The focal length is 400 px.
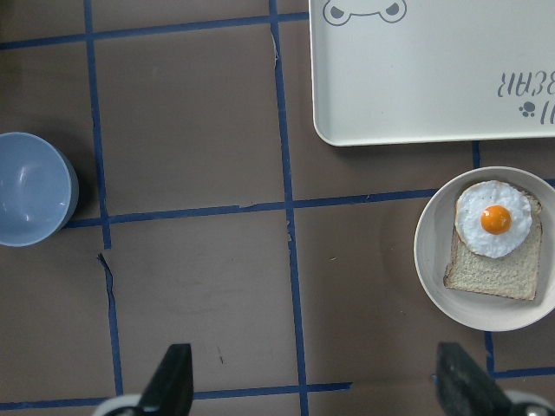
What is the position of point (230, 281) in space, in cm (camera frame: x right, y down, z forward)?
(-6.4, 9.3, 52.1)

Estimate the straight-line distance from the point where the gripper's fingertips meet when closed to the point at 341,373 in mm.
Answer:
395

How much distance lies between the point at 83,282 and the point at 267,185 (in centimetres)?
27.3

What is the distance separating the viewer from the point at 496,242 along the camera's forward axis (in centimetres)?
48.0

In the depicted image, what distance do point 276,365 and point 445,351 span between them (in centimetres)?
41.6

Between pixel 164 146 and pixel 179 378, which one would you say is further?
pixel 164 146

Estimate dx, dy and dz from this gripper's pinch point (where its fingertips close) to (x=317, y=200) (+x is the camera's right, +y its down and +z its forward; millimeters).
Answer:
(36, -69, 355)

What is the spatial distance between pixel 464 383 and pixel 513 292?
0.433 metres

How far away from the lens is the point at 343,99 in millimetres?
511

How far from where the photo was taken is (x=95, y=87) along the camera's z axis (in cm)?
52.3

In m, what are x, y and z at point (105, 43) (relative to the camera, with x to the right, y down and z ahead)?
(-0.227, -0.216, 0.522)

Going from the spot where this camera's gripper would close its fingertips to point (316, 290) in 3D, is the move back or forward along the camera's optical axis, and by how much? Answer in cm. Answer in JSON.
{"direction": "forward", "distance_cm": 35.7}

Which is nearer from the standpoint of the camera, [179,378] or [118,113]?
[179,378]

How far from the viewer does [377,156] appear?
512 millimetres

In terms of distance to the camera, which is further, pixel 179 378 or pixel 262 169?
pixel 262 169

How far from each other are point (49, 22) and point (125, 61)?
113 millimetres

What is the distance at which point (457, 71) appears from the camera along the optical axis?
0.506 metres

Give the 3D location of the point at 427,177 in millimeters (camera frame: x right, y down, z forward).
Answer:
(188, -41, 510)

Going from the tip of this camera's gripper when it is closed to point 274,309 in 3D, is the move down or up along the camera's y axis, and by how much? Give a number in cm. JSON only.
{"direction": "down", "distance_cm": 7.2}

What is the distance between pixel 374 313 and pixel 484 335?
142 millimetres

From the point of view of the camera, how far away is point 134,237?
0.525 m

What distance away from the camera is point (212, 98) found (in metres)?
0.518

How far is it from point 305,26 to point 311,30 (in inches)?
0.58

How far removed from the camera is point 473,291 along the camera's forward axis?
1.617ft

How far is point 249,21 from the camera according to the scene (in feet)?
1.688
